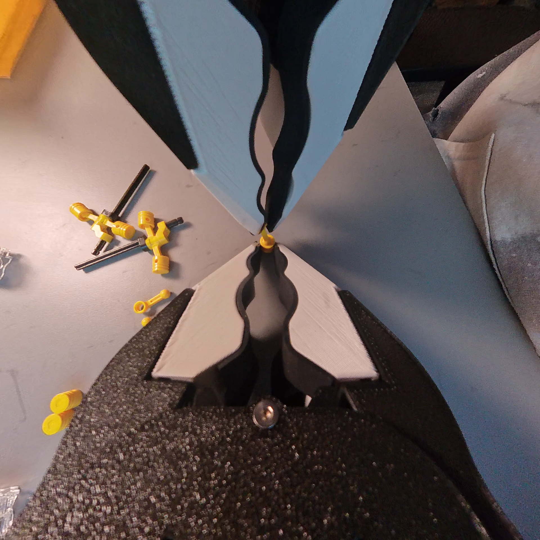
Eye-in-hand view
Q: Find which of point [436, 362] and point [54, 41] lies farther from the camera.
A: Point [54, 41]
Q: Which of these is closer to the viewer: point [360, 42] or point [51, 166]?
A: Point [360, 42]
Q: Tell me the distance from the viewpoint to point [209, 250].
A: Roughly 15.6 cm
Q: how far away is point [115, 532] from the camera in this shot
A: Roughly 3.7 cm
